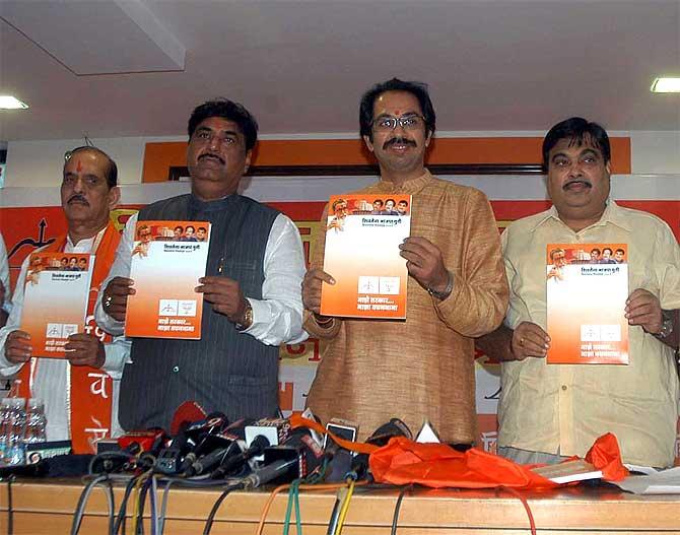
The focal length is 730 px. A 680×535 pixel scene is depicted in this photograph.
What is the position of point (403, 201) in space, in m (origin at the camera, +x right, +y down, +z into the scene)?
(0.17, -0.18, 1.96)

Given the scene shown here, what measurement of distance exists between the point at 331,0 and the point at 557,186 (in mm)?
1743

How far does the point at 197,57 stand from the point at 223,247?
88.5 inches

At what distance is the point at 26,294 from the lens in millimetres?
2455

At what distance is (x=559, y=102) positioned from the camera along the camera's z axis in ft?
15.7

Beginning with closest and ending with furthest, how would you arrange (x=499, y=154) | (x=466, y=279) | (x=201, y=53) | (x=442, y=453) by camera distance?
(x=442, y=453) < (x=466, y=279) < (x=201, y=53) < (x=499, y=154)

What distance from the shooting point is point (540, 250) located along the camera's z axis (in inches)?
98.0

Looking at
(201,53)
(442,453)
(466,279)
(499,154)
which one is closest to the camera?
(442,453)

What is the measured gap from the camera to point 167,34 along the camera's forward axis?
406 centimetres

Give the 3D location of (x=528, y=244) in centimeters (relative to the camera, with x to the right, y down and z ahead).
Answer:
(65, -8, 253)

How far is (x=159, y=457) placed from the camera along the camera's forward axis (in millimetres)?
1450

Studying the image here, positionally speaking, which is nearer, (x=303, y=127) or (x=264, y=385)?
(x=264, y=385)

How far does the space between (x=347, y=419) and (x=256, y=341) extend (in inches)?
16.1

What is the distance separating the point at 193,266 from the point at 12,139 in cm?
449

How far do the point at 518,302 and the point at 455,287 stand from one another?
53 centimetres

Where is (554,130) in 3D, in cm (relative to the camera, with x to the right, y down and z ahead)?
(73, -47, 251)

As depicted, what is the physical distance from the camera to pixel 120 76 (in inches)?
178

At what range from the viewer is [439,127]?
209 inches

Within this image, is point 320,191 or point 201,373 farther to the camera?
point 320,191

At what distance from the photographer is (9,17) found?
12.0 ft

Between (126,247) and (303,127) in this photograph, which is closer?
(126,247)

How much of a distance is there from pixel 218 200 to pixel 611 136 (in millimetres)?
3631

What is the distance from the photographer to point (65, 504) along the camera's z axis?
1390 mm
